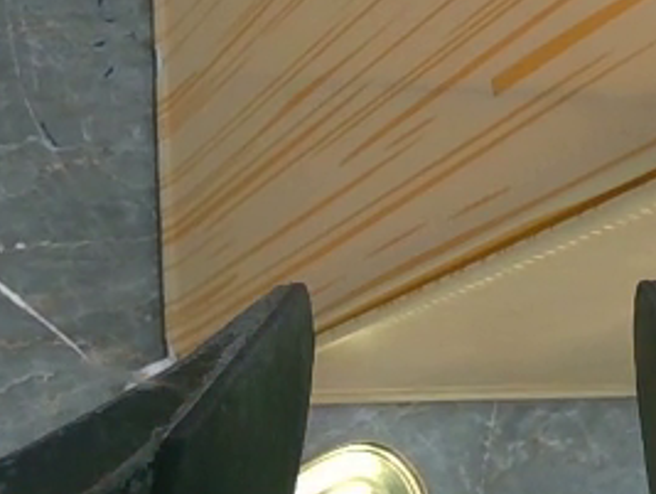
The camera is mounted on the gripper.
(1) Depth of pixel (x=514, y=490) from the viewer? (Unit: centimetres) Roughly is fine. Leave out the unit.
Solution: 48
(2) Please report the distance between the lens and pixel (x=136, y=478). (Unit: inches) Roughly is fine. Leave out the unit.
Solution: 3
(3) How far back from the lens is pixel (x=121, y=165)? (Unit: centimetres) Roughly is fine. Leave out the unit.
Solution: 43
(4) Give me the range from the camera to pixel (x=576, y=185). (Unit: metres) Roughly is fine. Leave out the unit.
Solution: 0.21
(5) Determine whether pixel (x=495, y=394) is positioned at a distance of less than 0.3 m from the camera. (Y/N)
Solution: N.
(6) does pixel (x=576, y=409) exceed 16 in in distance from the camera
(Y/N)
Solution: Y.
